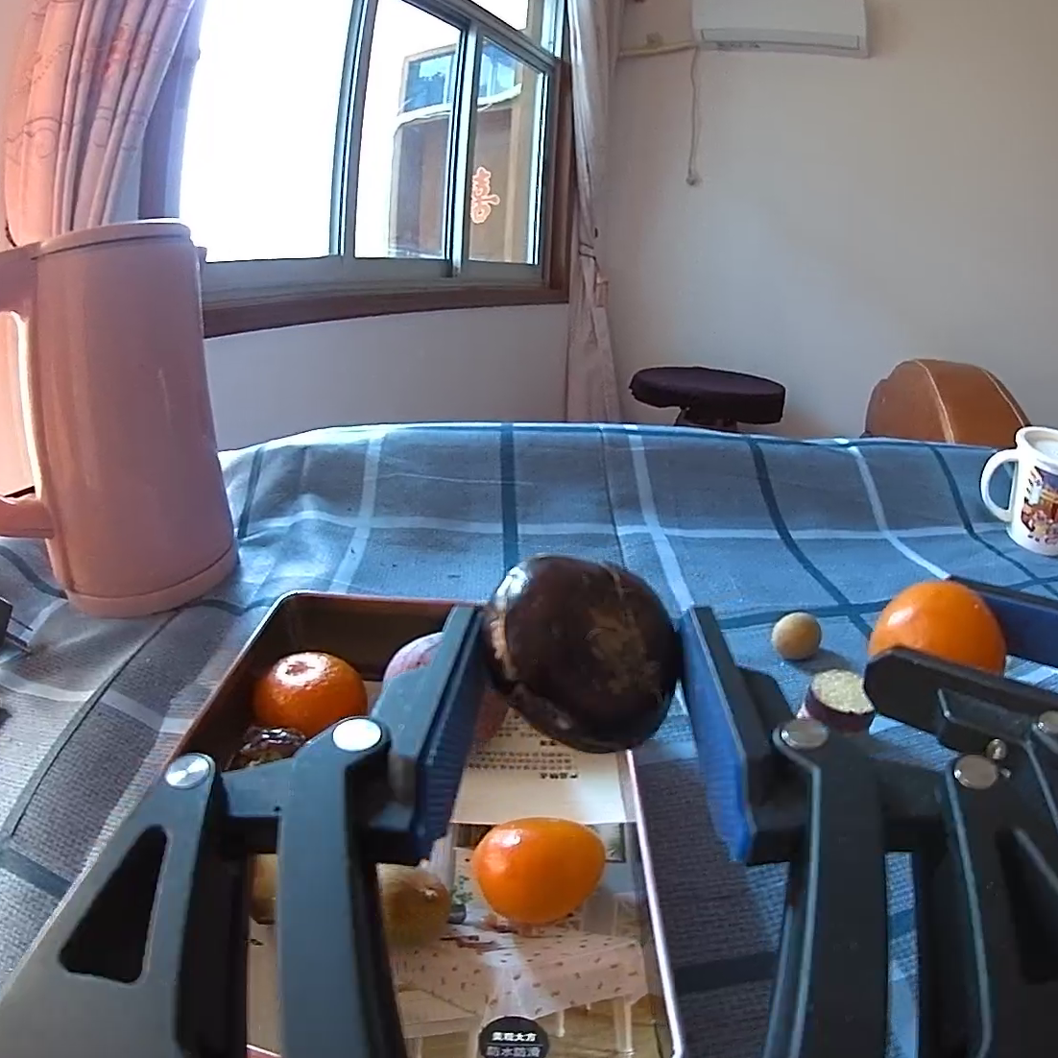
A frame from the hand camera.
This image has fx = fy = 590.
Would you say the dark brown oval fruit at column 585, row 651 is wider than 2.6 centimeters?
[1] Yes [2] No
1
Can you estimate how far the dark brown oval fruit at column 585, row 651 is from the reddish round fruit at column 936, row 616?
[1] 5 centimeters [2] 9 centimeters [3] 3 centimeters [4] 1 centimeter
2
